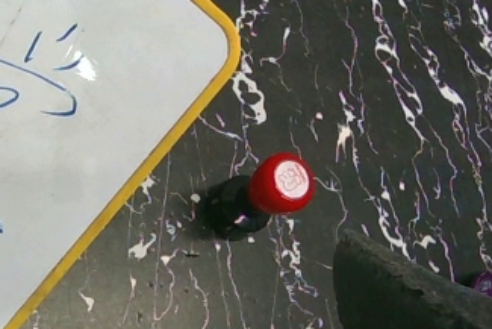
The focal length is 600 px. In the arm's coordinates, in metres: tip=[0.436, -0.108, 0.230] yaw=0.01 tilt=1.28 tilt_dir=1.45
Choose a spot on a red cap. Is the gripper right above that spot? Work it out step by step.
Red cap: at (277, 184)
Spot straight below the gripper: (21, 321)
Error right in the image ~ 0.132 m
Error up in the image ~ 0.081 m
Image right, in the arm's axes = (cos(yaw), sin(yaw)) = (cos(0.01), sin(0.01)) = (1.000, 0.010)
Image up, in the arm's axes = (-sin(yaw), cos(yaw)) = (-0.010, 1.000)
Move = error right * image right + error up * image up = 0.132 * (1.000, 0.010) + 0.081 * (-0.010, 1.000) = (0.131, 0.082) m
Target = tip + move = (0.436, -0.108) + (0.131, 0.082) = (0.567, -0.026) m
Distance to move = sqrt(0.131**2 + 0.082**2) = 0.155 m
Lined up (within 0.02 m)? 0.155 >= 0.02, so no
